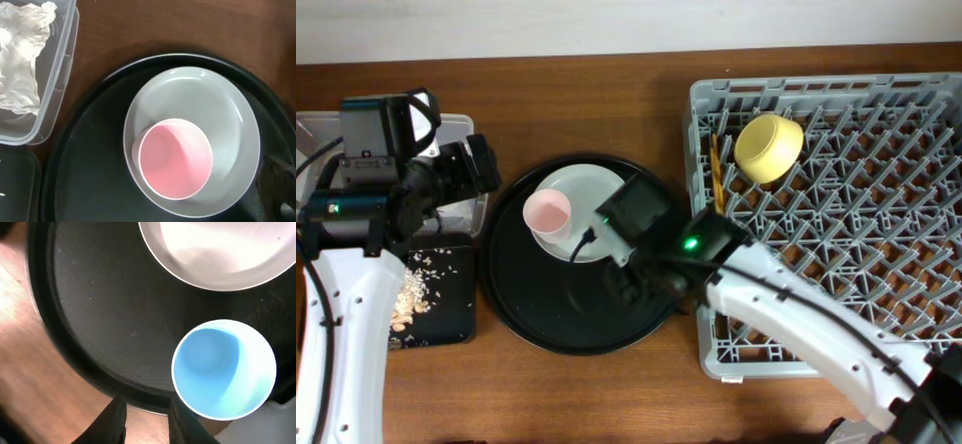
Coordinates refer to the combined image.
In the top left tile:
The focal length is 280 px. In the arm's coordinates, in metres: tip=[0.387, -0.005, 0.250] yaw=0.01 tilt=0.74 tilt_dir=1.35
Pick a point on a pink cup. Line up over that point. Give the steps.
Pink cup: at (174, 158)
Going straight down, the gripper lands at: (81, 153)
Error right in the picture ~ 0.116 m
Error up in the picture ~ -0.006 m
Picture right, in the arm's axes = (cos(yaw), sin(yaw)) = (cos(0.01), sin(0.01)) = (1.000, 0.010)
Picture up, in the arm's axes = (-sin(yaw), cos(yaw)) = (-0.010, 1.000)
Move = error right * picture right + error up * picture up = 0.116 * (1.000, 0.010) + (-0.006) * (-0.010, 1.000) = (0.116, -0.005) m
New position = tip + move = (0.387, -0.005) + (0.116, -0.005) = (0.503, -0.010) m
Distance to move = sqrt(0.116**2 + (-0.005)**2) = 0.116 m
Lined up before moving (within 0.02 m)? 0.116 >= 0.02, so no
